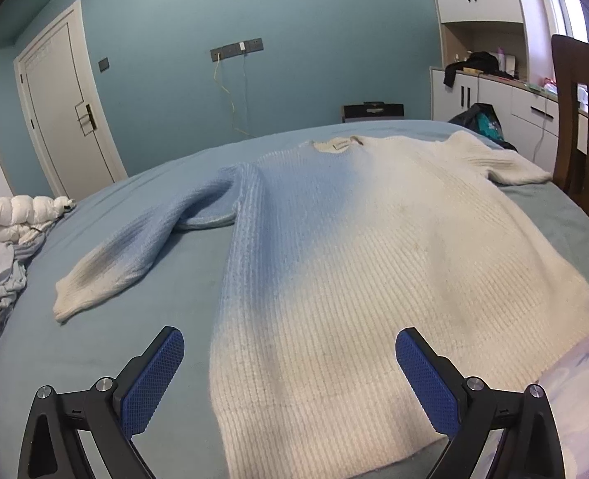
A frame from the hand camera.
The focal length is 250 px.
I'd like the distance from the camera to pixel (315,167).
That's 545 mm.

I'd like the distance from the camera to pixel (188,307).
That's 309 mm.

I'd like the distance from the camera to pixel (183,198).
That's 442 mm.

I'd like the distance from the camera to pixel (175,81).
That's 1377 mm.

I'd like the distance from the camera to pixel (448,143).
That's 562 mm.

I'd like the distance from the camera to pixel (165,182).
That's 700 mm.

